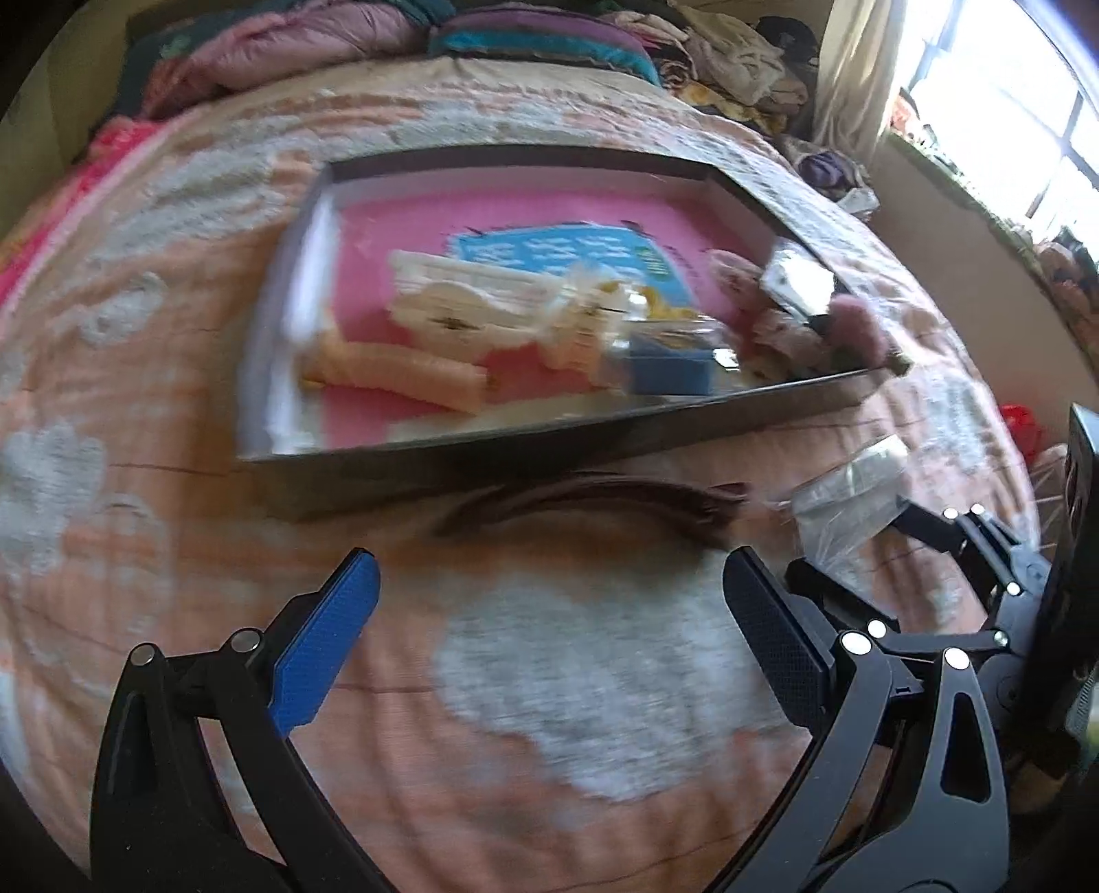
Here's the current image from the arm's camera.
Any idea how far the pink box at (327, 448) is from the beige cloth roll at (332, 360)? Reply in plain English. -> Straight line: 62mm.
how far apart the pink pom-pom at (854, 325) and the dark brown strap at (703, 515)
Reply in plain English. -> Somewhere around 124mm.
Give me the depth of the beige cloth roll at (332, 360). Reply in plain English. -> Close to 145mm.
